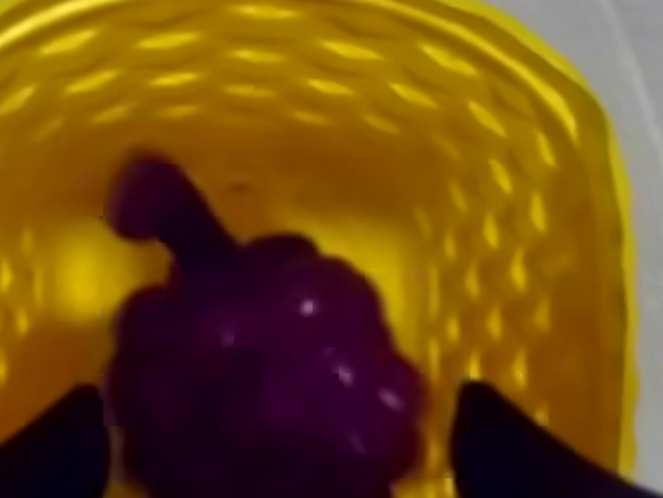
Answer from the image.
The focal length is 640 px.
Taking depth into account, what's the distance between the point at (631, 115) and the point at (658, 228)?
Approximately 5.0 cm.
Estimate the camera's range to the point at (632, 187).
Approximately 24.6 cm.
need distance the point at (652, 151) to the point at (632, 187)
Approximately 2.1 cm.
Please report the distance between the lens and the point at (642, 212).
Approximately 24.6 cm.
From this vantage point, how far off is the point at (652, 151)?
Approximately 25.0 cm.
